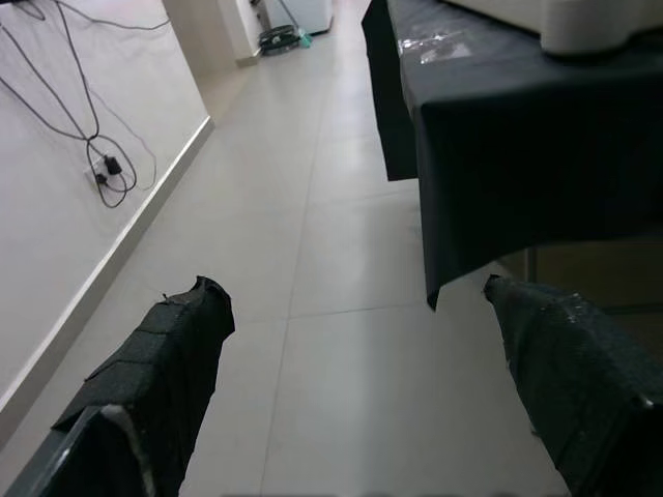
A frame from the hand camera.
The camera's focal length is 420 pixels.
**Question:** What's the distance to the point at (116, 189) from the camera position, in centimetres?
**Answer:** 149.1 centimetres

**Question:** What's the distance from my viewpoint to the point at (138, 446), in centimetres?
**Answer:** 6.5 centimetres

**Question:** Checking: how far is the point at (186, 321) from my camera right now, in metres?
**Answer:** 0.082 metres

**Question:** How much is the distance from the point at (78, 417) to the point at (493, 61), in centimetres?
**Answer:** 37.8 centimetres

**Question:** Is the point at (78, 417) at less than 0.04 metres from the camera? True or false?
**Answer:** false

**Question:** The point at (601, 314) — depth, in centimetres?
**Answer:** 7.5 centimetres

